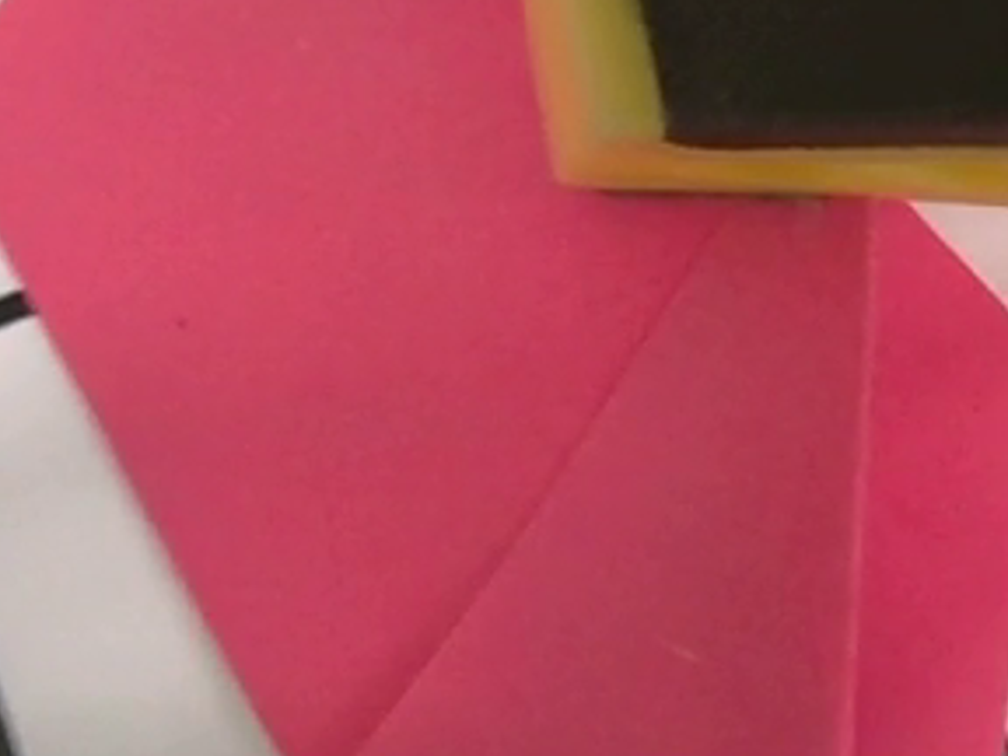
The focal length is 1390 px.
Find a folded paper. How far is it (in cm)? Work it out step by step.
Position in the image: (568, 712)
Opposite edges: (228, 663), (972, 273)
Span in the image = √((972 - 228)² + (663 - 273)²) = 840 px
Actual span ≈ 9.7 cm
Distance = focal length × actual span / span in the image = 1390 × 9.7 / 840 = 16.1 cm
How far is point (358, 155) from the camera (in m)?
0.167
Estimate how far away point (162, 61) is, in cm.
17.2
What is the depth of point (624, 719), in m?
0.147
